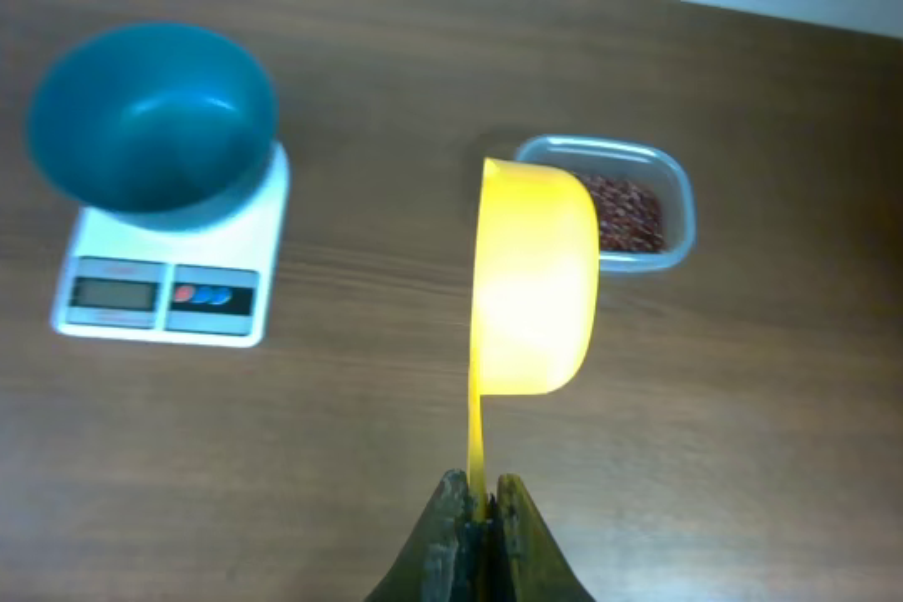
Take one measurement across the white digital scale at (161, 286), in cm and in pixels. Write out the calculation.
Real size ≈ 15.9 cm
Edge pixels: (75, 233), (276, 247)
Size in the image = sqrt((276 - 75)^2 + (247 - 233)^2) = 201 px
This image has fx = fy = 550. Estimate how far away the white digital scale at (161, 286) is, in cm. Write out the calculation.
Distance = focal length * real size / size in the image = 550 * 15.9 / 201 = 43.5 cm
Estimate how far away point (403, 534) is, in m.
0.419
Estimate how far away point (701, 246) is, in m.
0.552
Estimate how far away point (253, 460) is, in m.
0.420
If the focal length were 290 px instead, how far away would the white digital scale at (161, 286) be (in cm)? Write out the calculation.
Distance = focal length * real size / size in the image = 290 * 15.9 / 201 = 22.9 cm
